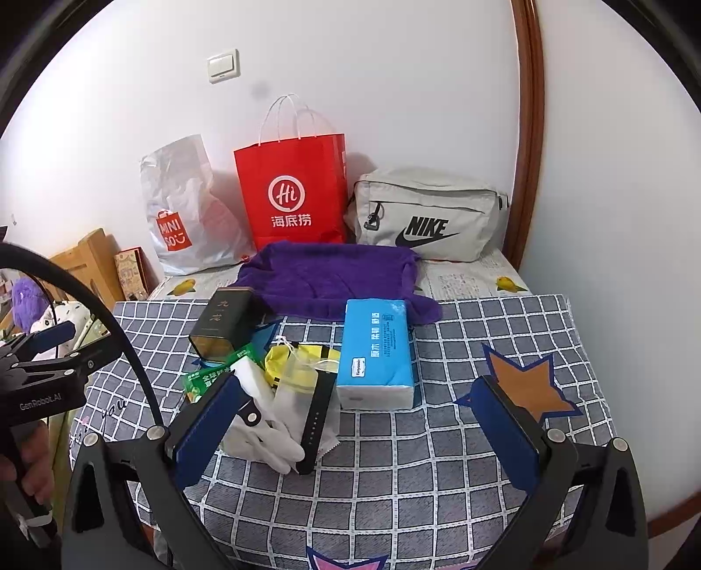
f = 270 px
Q1. Who's closer to the camera, the point at x=279, y=519 or the point at x=244, y=359?
a) the point at x=279, y=519
b) the point at x=244, y=359
A1. a

Q2. is the camera less than 10in away from the point at x=465, y=236
a) Yes
b) No
A2. b

Q3. For this image, determine the depth of the point at x=519, y=347.
a) 58.7in
b) 7.5in
c) 15.0in
d) 29.6in
A3. c

Q4. Depth to the point at x=266, y=336, please.
a) 16.9in
b) 11.8in
A4. a

